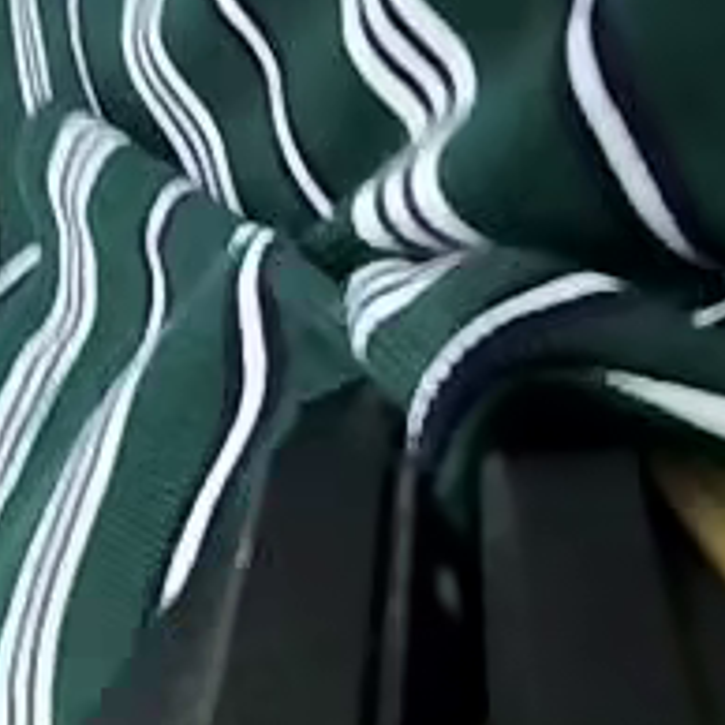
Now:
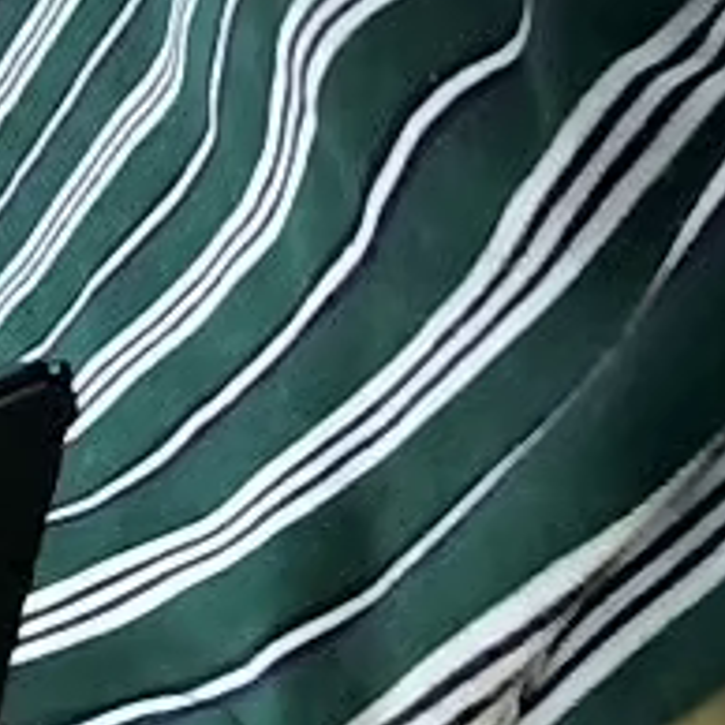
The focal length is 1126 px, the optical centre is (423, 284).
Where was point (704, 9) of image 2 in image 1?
moved
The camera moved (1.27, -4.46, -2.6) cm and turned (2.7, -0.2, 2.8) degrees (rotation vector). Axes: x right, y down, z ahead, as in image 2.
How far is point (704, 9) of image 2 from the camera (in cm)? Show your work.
In image 1: it moved, so can't triangulate
Depth by eye: about 8.7 cm
